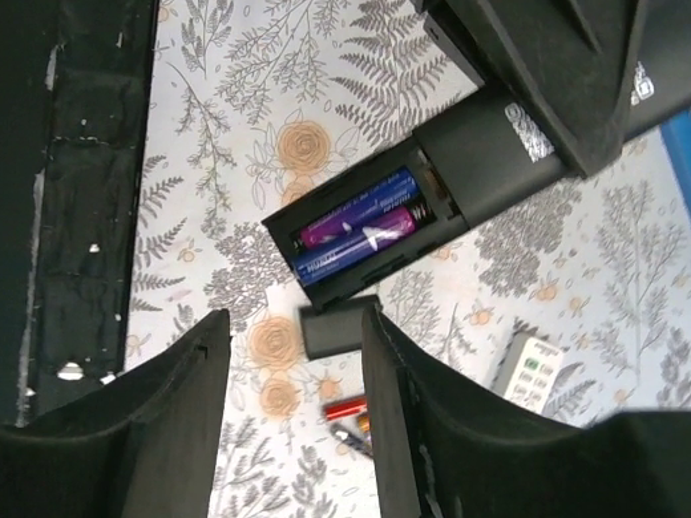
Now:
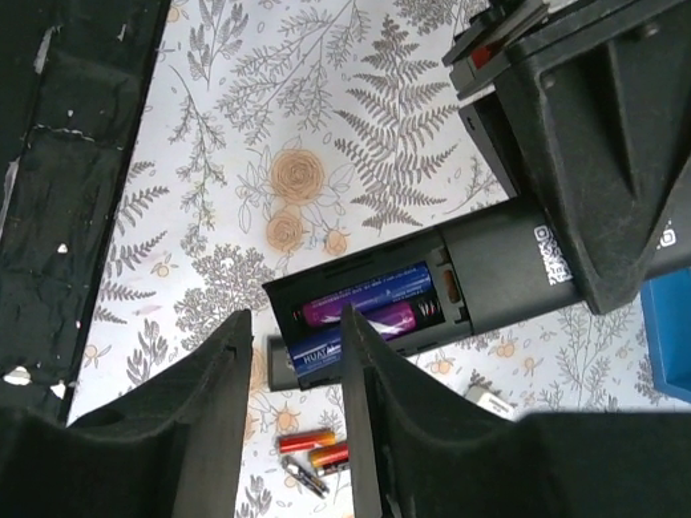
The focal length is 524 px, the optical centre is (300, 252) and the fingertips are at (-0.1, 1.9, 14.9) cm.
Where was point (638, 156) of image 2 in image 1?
[587, 9]
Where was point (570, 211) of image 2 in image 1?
[528, 78]
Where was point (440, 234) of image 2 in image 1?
[414, 136]
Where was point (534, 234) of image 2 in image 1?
[505, 114]
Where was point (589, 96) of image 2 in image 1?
out of view
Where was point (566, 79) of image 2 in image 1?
out of view
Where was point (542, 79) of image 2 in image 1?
out of view
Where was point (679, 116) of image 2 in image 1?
out of view
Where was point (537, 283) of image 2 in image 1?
[520, 163]
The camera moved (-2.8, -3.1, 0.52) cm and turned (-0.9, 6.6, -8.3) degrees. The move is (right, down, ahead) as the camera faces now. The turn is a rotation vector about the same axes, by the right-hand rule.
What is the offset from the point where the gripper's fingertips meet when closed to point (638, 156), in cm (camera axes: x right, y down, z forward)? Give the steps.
Same point in image 1: (587, 9)
Lens distortion: small
With the camera's turn undone = (587, 9) rotated by (0.9, -6.6, 8.3) degrees = (545, 51)
Shift in y = 51 − 156 = -105 px
Pixels from centre = 51 − 252 = -201 px
Depth = (focal length × move down − pixels from centre × move ahead) ÷ shift = (524 × (-3.1) − (-201) × 0.52) ÷ (-105) = (-1624.4 − (-104.52)) ÷ (-105) = -1519.88 ÷ (-105) = 14.5 cm
Right of the camera ≈ 9.5 cm
Down from the camera ≈ -2.7 cm
From the fingertips = (right, down, depth) − fingertips = (9.5, -2.7, 14.5) − (-0.1, 1.9, 14.9) = (9.6, -4.6, -0.4) cm
Between the fingers? no
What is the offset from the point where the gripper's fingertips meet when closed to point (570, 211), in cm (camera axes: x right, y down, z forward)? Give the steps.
Same point in image 1: (528, 78)
Lens distortion: small
With the camera's turn undone = (528, 78) rotated by (0.9, -6.6, 8.3) degrees = (482, 106)
Shift in y = 106 − 211 = -105 px
Pixels from centre = 106 − 252 = -146 px
Depth = (focal length × move down − pixels from centre × move ahead) ÷ shift = (524 × (-3.1) − (-146) × 0.52) ÷ (-105) = (-1624.4 − (-75.92)) ÷ (-105) = -1548.48 ÷ (-105) = 14.7 cm
Right of the camera = (x − centre x) × depth ÷ focal length = (570 − 300) × 14.7 ÷ 524 = 7.6 cm
Down from the camera = (y − centre y) × depth ÷ focal length = (211 − 252) × 14.7 ÷ 524 = -1.2 cm
From the fingertips = (right, down, depth) − fingertips = (7.6, -1.2, 14.7) − (-0.1, 1.9, 14.9) = (7.7, -3.1, -0.2) cm
Between the fingers? no
